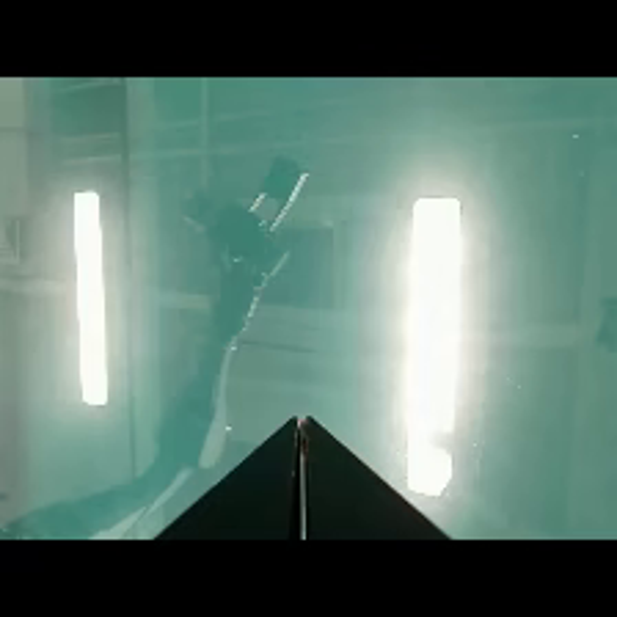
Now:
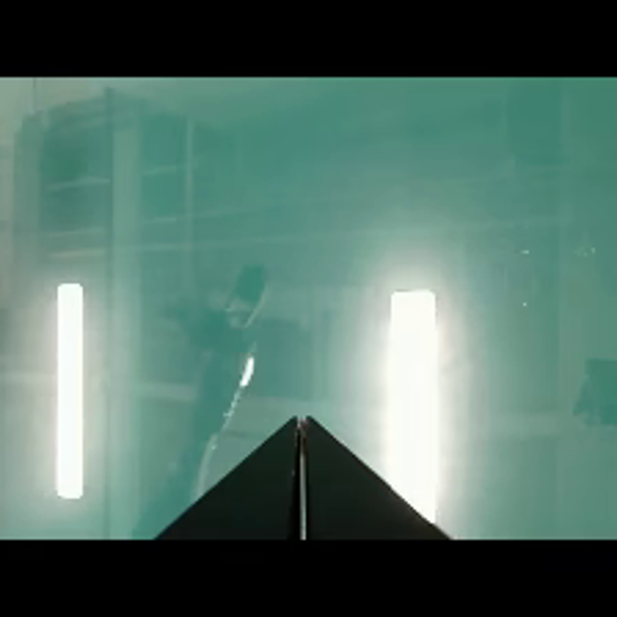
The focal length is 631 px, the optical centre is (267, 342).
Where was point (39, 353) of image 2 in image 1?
[59, 262]
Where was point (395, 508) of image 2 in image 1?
on the gripper
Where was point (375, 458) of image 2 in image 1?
[393, 367]
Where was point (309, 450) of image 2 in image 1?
on the gripper
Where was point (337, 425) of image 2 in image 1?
[356, 335]
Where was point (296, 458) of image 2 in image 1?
on the gripper
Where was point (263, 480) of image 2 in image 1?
on the gripper
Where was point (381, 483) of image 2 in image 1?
on the gripper
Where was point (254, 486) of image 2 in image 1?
on the gripper
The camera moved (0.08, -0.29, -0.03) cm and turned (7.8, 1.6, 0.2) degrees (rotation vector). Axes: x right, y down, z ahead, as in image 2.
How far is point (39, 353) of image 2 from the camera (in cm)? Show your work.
Match in image 1: (59, 262)
Lens distortion: small
Without the rotation = (59, 262) rotated by (-7.8, -1.6, -0.2) degrees = (41, 349)
Parallax in y = 349 - 353 = -4 px, too small to triangulate
Depth by eye ≈ 48.0 cm
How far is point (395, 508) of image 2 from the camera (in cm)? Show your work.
Match in image 1: it moves with the camera, so can't triangulate
Depth by eye ≈ 11.6 cm
